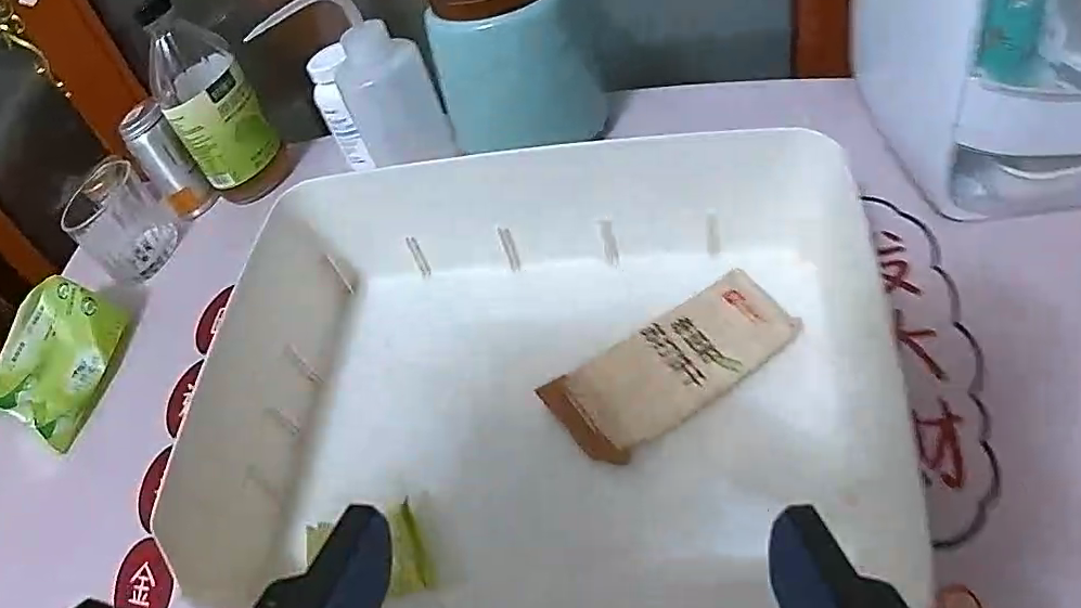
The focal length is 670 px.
Which is it in the photo: is the white tray at <219, 417> to the left or to the right of the tan cracker pack? left
For the small green snack packet to end up at the tan cracker pack, does it shift right or left? right
The tan cracker pack remains still. In the picture, must the small green snack packet travel down or up to get to it? up
From the white tray at <219, 417>, is the small green snack packet down or up in the frame? down
